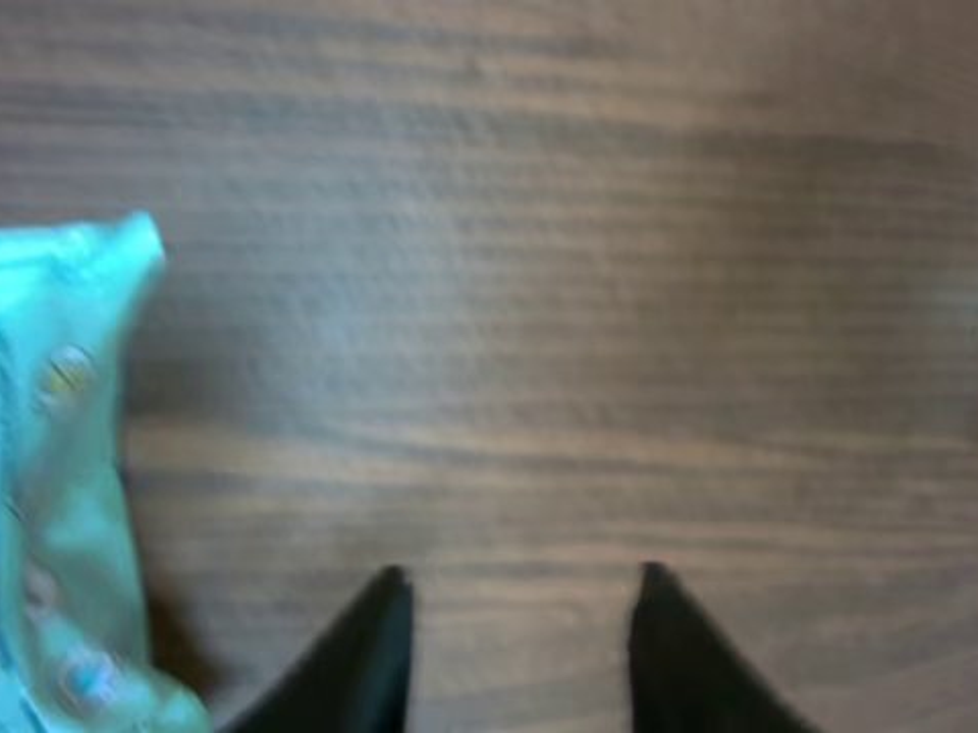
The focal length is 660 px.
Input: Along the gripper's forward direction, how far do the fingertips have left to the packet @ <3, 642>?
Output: The packet @ <3, 642> is 1.0 centimetres ahead.
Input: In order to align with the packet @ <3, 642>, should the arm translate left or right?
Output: Should be left.
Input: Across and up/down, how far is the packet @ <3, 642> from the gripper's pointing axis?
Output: It's 8.8 centimetres to the left and 2.1 centimetres down.
